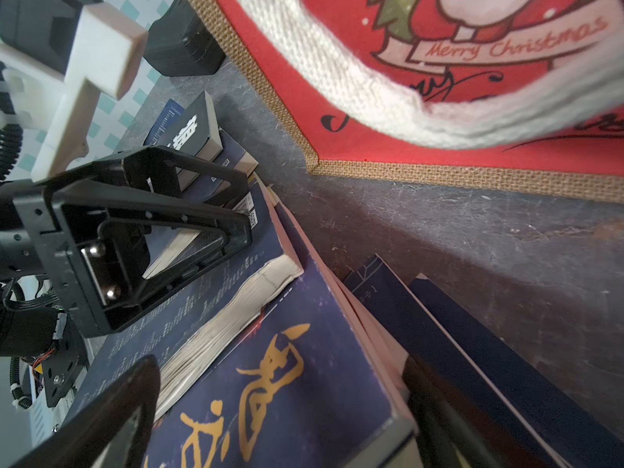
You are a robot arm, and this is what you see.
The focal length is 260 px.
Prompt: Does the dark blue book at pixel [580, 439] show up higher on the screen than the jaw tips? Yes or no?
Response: No.

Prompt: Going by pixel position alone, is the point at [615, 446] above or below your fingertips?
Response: Below.

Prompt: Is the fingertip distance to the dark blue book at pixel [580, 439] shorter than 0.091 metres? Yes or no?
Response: No.

